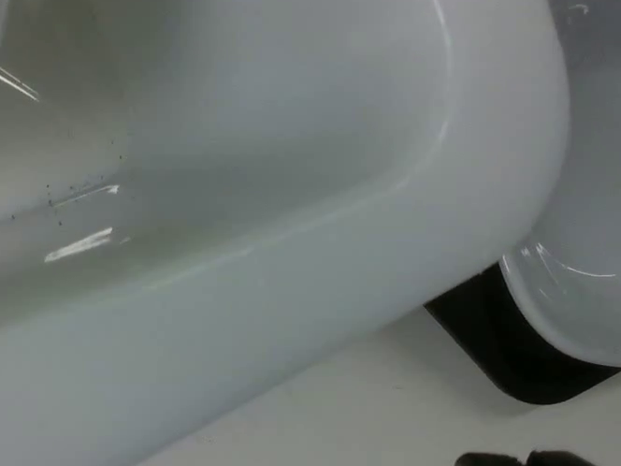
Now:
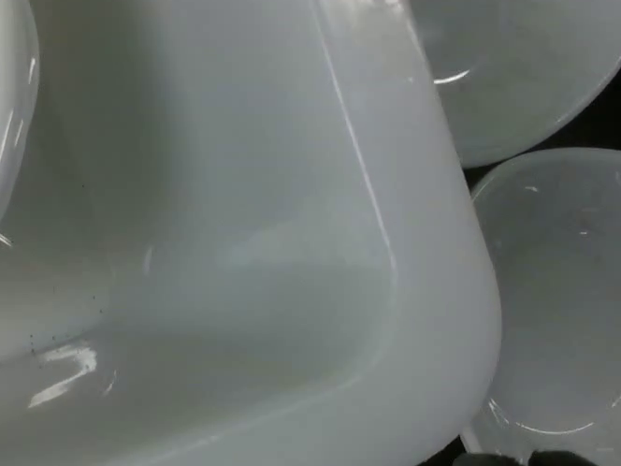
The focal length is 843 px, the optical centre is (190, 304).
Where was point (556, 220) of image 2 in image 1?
[611, 44]
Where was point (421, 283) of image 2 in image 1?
[478, 69]
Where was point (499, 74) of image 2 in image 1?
out of view
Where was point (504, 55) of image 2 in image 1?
out of view
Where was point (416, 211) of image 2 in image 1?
out of view
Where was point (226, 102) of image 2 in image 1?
out of view
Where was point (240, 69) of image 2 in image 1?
out of view
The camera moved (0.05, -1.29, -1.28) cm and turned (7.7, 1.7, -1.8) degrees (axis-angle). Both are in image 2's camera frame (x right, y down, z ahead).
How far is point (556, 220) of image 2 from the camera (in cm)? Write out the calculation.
In image 1: (611, 44)
Lens distortion: small
With the camera's turn undone = (611, 44) rotated by (-7.7, -1.7, 1.8) degrees = (574, 179)
Disparity in y = 179 - 220 = -41 px
Pixels from centre = 179 - 304 = -125 px
Depth = (focal length · move down - pixels from centre · move ahead) / disparity = (843 · (-1.29) - (-125) · (-1.28)) / (-41) = (-1087.47 - 160) / (-41) = -1247.47 / (-41) = 30.4 cm
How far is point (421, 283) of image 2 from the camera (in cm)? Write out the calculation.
In image 1: (478, 69)
Lens distortion: small
With the camera's turn undone = (478, 69) rotated by (-7.7, -1.7, 1.8) degrees = (448, 197)
Disparity in y = 197 - 283 = -86 px
Pixels from centre = 197 - 304 = -107 px
Depth = (focal length · move down - pixels from centre · move ahead) / disparity = (843 · (-1.29) - (-107) · (-1.28)) / (-86) = (-1087.47 - 136.96) / (-86) = -1224.43 / (-86) = 14.2 cm
